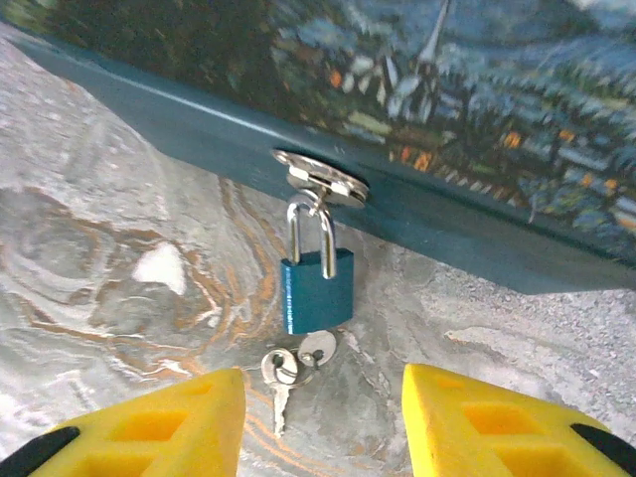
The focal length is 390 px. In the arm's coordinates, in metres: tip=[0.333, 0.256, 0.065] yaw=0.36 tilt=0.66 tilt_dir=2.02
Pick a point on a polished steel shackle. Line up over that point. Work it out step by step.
Polished steel shackle: pixel (308, 227)
Where the gripper would land: (333, 365)
Gap right in the image: about -0.008 m
Gap up in the image: about 0.051 m
Image right, in the arm's axes = (cos(yaw), sin(yaw)) = (cos(0.36), sin(0.36)) = (0.936, 0.352)
Image up, in the arm's axes = (-sin(yaw), cos(yaw)) = (-0.352, 0.936)
Move = gap right * image right + gap up * image up = -0.008 * (0.936, 0.352) + 0.051 * (-0.352, 0.936) = (-0.025, 0.045) m
New position = tip + move = (0.333, 0.256) + (-0.025, 0.045) = (0.308, 0.301) m
Distance to move = sqrt((-0.025)^2 + 0.045^2) = 0.051 m
Lined up before the move (within 0.02 m)? 0.051 >= 0.02, so no
